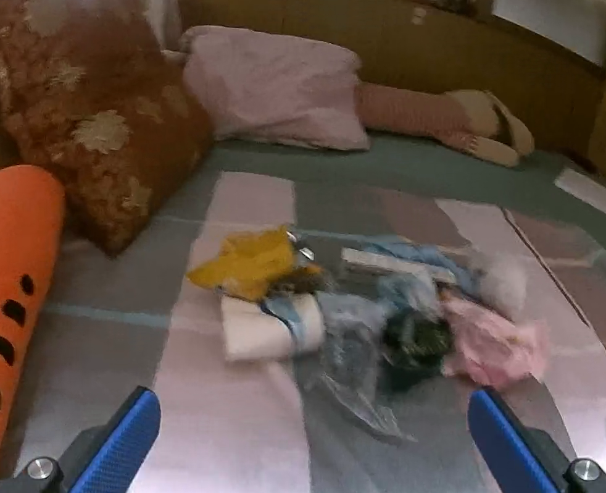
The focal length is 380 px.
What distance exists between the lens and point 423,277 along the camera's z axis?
384 mm

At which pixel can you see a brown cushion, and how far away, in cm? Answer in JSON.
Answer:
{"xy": [81, 97], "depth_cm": 41.3}

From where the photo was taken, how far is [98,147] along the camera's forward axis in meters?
0.43

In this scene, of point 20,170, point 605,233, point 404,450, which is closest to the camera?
point 404,450

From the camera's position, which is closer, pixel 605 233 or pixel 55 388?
pixel 55 388

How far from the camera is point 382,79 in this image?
1352 millimetres

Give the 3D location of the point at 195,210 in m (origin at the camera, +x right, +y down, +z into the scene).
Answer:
(-0.161, -0.055, 0.554)

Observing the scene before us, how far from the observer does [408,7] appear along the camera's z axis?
1214 mm

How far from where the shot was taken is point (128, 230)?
451 millimetres

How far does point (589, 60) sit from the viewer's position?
127.1 cm

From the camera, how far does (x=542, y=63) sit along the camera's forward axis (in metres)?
1.29

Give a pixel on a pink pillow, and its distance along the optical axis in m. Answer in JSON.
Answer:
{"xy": [279, 91], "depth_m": 0.883}

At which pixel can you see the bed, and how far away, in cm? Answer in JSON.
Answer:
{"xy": [480, 170], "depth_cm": 95.7}

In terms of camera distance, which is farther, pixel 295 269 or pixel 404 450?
pixel 295 269

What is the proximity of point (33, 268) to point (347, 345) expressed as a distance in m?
0.30

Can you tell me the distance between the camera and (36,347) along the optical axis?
298 millimetres

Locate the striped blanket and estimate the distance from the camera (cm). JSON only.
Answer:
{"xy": [217, 480], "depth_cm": 22.8}

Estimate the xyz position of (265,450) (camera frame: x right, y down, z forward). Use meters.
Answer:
(-0.029, 0.152, 0.254)

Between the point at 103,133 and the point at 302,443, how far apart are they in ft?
1.43

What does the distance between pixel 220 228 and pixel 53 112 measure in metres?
0.29

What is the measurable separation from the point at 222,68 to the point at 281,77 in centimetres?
15.3

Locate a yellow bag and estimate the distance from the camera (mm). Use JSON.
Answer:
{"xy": [248, 257], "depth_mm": 334}
